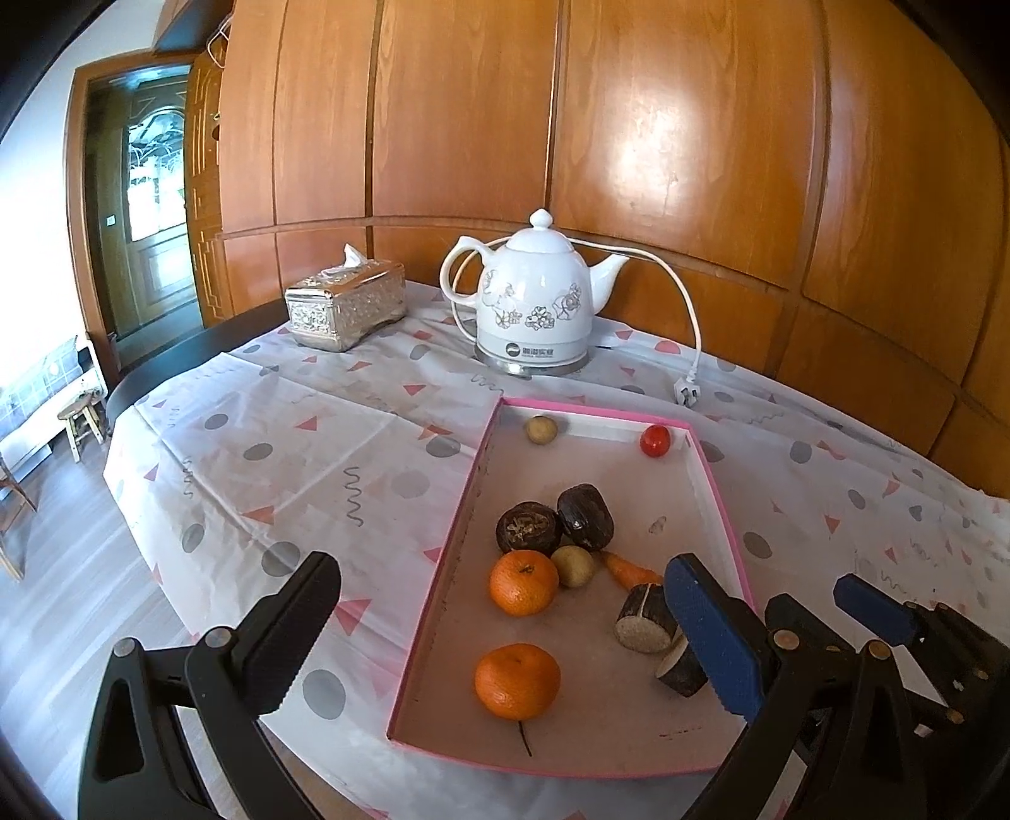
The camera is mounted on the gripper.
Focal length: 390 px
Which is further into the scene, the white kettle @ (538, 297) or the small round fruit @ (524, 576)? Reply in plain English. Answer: When the white kettle @ (538, 297) and the small round fruit @ (524, 576) are compared by camera distance, the farther is the white kettle.
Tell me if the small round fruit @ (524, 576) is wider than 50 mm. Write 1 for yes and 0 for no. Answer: 0
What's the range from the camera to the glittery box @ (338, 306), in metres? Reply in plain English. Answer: The camera is separated from the glittery box @ (338, 306) by 0.473 m.
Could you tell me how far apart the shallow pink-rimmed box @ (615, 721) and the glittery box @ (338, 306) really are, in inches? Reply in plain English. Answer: The actual distance between the shallow pink-rimmed box @ (615, 721) and the glittery box @ (338, 306) is close to 21.1 in.
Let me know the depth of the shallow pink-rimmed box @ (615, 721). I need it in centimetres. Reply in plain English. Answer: The range from the camera to the shallow pink-rimmed box @ (615, 721) is 15.5 cm.
